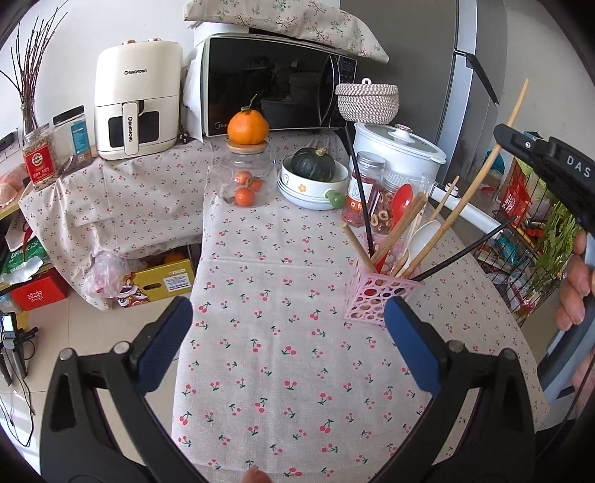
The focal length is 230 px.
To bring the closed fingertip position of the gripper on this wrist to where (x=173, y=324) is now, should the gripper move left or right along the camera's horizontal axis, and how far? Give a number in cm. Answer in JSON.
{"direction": "left", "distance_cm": 5.0}

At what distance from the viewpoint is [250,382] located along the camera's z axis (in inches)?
8.38

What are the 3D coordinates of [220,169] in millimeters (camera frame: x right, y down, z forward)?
(-128, -123, 414)

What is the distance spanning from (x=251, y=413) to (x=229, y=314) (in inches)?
5.29

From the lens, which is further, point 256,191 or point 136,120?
point 256,191

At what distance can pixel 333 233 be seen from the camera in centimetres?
43.7

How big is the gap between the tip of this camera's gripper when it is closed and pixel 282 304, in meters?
0.185

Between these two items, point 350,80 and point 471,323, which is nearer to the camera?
point 471,323

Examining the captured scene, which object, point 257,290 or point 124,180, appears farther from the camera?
point 124,180

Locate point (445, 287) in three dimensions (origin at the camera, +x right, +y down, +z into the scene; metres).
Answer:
(0.297, 0.100, 0.346)

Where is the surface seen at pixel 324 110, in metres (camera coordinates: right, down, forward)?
(0.108, -0.362, 0.600)

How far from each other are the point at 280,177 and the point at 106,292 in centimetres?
50.9

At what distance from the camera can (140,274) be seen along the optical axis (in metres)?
0.517

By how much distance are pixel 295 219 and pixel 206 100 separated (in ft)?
1.069

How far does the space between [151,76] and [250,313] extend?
0.522 m

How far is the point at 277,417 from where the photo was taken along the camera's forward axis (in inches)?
7.22

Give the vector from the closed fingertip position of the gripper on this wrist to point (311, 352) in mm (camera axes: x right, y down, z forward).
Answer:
(29, 110, 122)

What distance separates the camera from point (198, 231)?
601 mm

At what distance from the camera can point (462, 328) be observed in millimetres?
273

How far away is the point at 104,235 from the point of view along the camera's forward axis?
0.440 m

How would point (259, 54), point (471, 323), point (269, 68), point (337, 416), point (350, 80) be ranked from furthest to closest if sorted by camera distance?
point (350, 80) > point (269, 68) > point (259, 54) > point (471, 323) > point (337, 416)

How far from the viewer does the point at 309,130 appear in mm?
661

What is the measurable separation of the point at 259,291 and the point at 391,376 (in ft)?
0.707

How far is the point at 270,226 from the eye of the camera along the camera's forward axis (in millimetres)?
431

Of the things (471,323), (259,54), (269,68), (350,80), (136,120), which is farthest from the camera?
(350,80)

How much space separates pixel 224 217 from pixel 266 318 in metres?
0.230

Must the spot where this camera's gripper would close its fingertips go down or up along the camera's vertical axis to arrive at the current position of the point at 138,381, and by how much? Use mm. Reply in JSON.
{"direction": "down", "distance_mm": 17}
